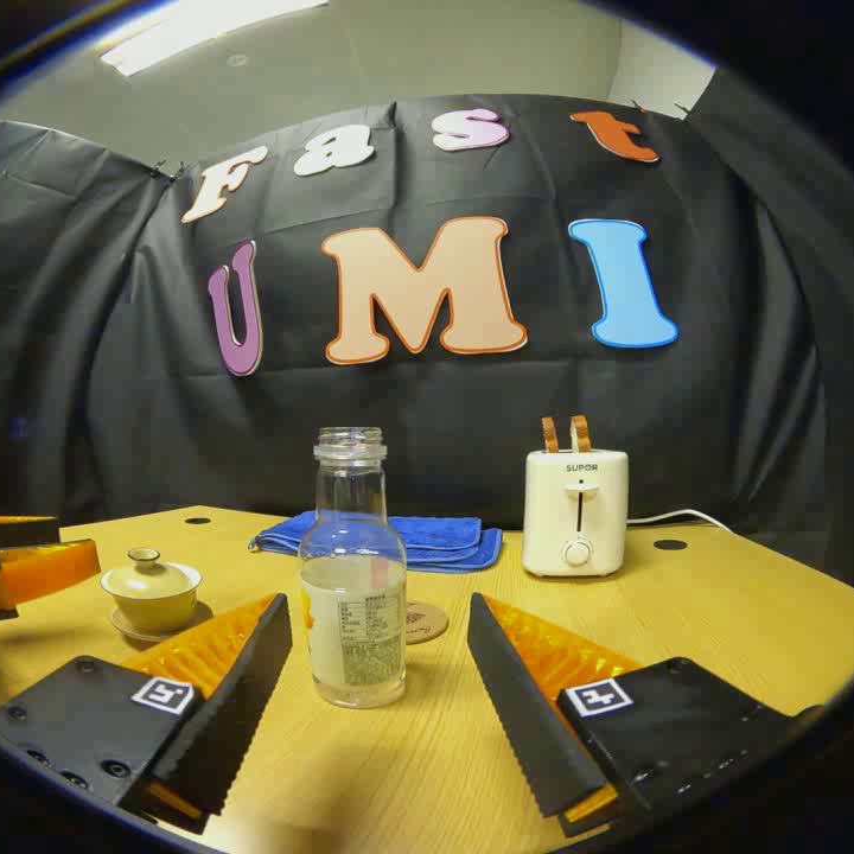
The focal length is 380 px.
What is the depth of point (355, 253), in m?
0.700
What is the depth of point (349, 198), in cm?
70.6
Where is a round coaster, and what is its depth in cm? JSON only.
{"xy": [427, 618], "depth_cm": 30.4}
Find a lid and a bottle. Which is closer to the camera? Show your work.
Lid: at (147, 579), depth: about 24.1 cm
Bottle: at (354, 559), depth: about 17.2 cm
Comparison: 17.2 < 24.1
Answer: bottle
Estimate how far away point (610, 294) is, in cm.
54.0
